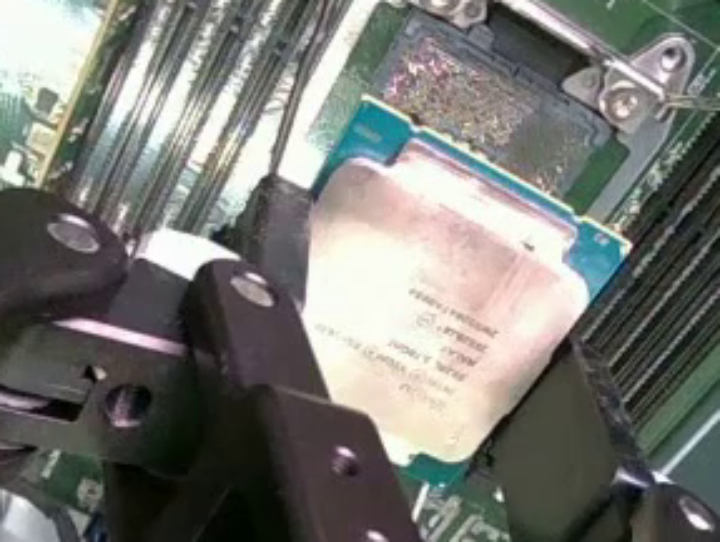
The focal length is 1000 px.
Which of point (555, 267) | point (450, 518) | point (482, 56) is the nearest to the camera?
point (555, 267)

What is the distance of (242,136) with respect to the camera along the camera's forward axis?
0.760 ft

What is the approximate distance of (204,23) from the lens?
0.724 feet

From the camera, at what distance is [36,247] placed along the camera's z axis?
0.103 meters

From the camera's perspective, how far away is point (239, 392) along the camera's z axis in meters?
0.096

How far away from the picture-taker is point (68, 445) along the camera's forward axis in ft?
0.347

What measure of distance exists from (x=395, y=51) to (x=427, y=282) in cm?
8.8

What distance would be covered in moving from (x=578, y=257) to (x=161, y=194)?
0.385 ft

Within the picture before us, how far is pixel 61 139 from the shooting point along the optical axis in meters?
0.232

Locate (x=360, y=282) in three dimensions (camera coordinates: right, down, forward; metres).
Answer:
(0.000, 0.002, 0.148)

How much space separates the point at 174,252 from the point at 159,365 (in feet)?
0.076

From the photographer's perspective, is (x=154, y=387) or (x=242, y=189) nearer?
(x=154, y=387)

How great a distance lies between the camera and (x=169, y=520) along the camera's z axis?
0.099 meters

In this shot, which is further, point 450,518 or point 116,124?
point 450,518

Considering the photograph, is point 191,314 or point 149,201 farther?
point 149,201

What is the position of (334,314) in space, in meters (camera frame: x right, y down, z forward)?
(-0.004, 0.007, 0.150)

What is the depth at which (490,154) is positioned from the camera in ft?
0.752

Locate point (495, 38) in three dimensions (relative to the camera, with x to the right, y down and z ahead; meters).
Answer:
(0.029, -0.049, 0.219)

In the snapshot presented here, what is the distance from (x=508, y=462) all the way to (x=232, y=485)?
0.251 feet

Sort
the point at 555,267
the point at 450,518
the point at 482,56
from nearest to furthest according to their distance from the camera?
the point at 555,267
the point at 482,56
the point at 450,518

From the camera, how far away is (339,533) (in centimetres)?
7.8

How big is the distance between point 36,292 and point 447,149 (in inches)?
2.81

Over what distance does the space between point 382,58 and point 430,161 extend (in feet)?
0.272
